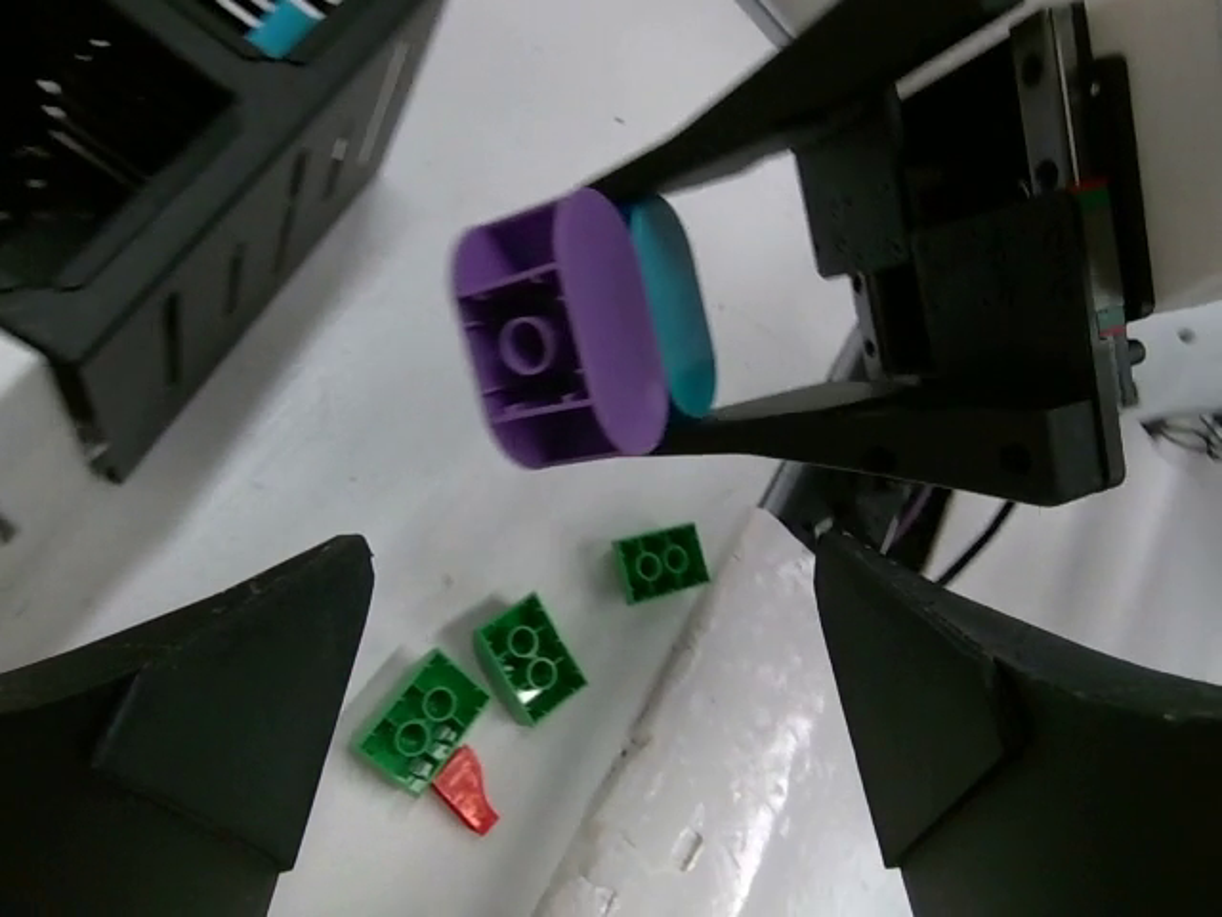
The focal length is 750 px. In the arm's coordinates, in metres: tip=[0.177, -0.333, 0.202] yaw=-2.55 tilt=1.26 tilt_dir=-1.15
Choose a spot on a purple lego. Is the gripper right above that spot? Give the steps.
Purple lego: pixel (548, 285)
Going straight down, the gripper lands at: (388, 639)
Error right in the picture ≈ -0.008 m (as if seen from straight overhead; perspective puts the point's pixel right of the landing spot)
Error up in the picture ≈ 0.060 m
Picture right, in the arm's axes = (cos(yaw), sin(yaw)) = (cos(-2.55), sin(-2.55)) = (-0.830, -0.558)
Picture up, in the arm's axes = (-sin(yaw), cos(yaw)) = (0.558, -0.830)
Move = error right · picture right + error up · picture up = -0.008 · (-0.830, -0.558) + 0.060 · (0.558, -0.830) = (0.040, -0.045) m
New position = tip + move = (0.177, -0.333) + (0.040, -0.045) = (0.217, -0.378) m
Distance to move = √(0.040² + (-0.045)²) = 0.060 m
Lined up (within 0.02 m)? 0.060 ≥ 0.02, so no
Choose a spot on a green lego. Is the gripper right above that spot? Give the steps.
Green lego: pixel (659, 562)
Going straight down, the gripper lands at: (388, 639)
Error right in the picture ≈ 0.121 m
Error up in the picture ≈ 0.040 m
Picture right, in the arm's axes = (cos(yaw), sin(yaw)) = (cos(-2.55), sin(-2.55)) = (-0.830, -0.558)
Picture up, in the arm's axes = (-sin(yaw), cos(yaw)) = (0.558, -0.830)
Move = error right · picture right + error up · picture up = 0.121 · (-0.830, -0.558) + 0.040 · (0.558, -0.830) = (-0.078, -0.101) m
New position = tip + move = (0.177, -0.333) + (-0.078, -0.101) = (0.099, -0.434) m
Distance to move = √((-0.078)² + (-0.101)²) = 0.128 m
Lined up (within 0.02 m)? 0.128 ≥ 0.02, so no
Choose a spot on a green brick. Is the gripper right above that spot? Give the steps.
Green brick: pixel (422, 725)
Going straight down, the gripper lands at: (388, 639)
Error right in the picture ≈ 0.012 m
Error up in the picture ≈ -0.034 m
Picture right, in the arm's axes = (cos(yaw), sin(yaw)) = (cos(-2.55), sin(-2.55)) = (-0.830, -0.558)
Picture up, in the arm's axes = (-sin(yaw), cos(yaw)) = (0.558, -0.830)
Move = error right · picture right + error up · picture up = 0.012 · (-0.830, -0.558) + (-0.034) · (0.558, -0.830) = (-0.029, 0.022) m
New position = tip + move = (0.177, -0.333) + (-0.029, 0.022) = (0.148, -0.311) m
Distance to move = √((-0.029)² + 0.022²) = 0.036 m
Lined up (within 0.02 m)? 0.036 ≥ 0.02, so no
